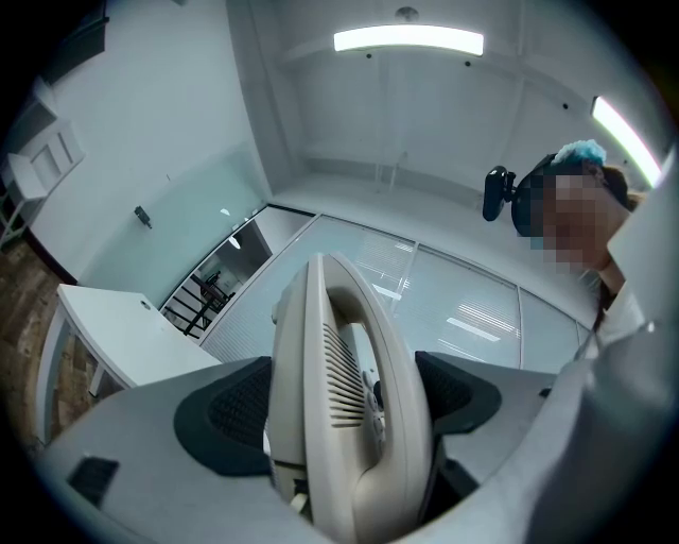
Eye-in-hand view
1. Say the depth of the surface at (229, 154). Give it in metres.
1.046 metres
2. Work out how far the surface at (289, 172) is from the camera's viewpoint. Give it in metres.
1.621 metres
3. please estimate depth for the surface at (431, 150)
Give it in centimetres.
88.2 centimetres
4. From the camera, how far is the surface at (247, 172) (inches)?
49.9 inches
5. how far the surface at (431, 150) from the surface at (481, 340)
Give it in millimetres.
1251 millimetres
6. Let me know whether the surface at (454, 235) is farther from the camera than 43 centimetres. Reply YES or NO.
YES
